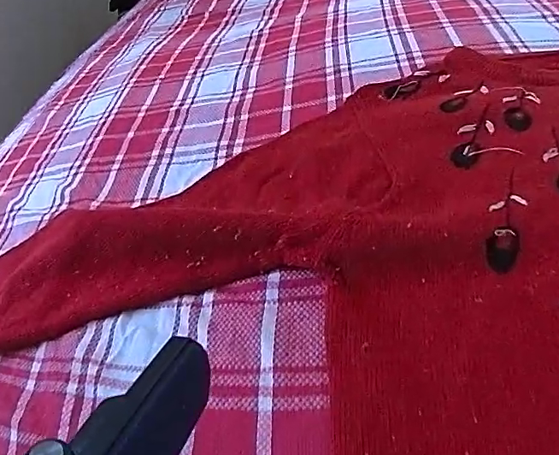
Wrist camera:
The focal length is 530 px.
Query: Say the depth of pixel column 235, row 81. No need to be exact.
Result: 545 mm
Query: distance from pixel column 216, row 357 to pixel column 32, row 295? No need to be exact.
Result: 170 mm
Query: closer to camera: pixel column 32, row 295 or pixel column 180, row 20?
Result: pixel column 32, row 295
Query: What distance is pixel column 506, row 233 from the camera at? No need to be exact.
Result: 266 mm
